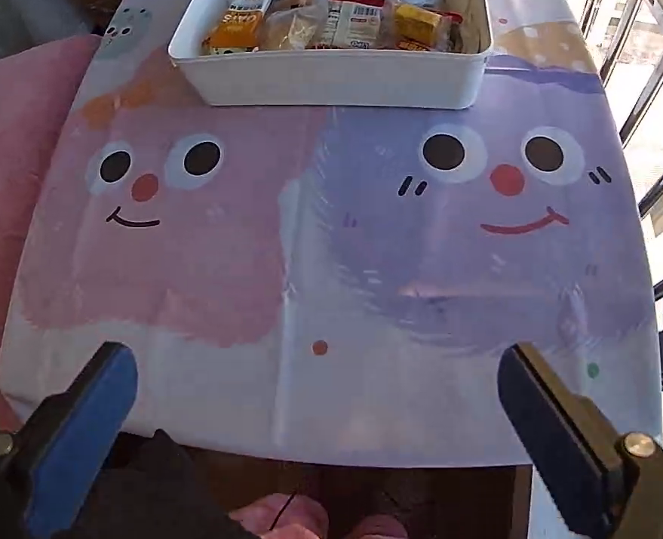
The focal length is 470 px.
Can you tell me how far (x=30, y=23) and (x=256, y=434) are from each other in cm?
165.6

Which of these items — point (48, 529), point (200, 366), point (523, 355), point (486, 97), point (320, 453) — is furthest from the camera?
point (486, 97)

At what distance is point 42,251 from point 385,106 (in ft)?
1.347

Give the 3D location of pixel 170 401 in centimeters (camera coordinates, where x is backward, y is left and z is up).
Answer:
(-37.8, 14.0, -11.8)

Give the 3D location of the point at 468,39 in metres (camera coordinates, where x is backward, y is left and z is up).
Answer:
(-0.391, -0.135, 0.217)

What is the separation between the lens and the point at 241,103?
1.519 feet

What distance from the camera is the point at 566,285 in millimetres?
358

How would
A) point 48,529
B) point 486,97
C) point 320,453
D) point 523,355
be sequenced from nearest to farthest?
point 48,529 → point 523,355 → point 320,453 → point 486,97

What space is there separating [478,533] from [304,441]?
2.504 ft

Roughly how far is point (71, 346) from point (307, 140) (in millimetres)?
318

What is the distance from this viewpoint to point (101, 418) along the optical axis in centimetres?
9.6

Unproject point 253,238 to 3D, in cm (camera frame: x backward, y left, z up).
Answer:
(-41.7, 7.2, 2.7)

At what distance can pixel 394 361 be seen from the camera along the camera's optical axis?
0.363m

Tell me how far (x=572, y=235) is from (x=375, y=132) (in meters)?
0.212

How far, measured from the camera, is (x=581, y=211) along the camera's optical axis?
14.85 inches

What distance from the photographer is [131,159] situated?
0.472 meters

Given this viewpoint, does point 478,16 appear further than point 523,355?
Yes

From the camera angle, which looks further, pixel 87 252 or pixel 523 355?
pixel 87 252

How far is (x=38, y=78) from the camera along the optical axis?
0.743 metres

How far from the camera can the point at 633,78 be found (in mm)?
527

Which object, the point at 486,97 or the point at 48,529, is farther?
the point at 486,97

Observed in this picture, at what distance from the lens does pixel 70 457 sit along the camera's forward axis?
0.263 feet

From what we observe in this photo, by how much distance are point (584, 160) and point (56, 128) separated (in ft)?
2.800
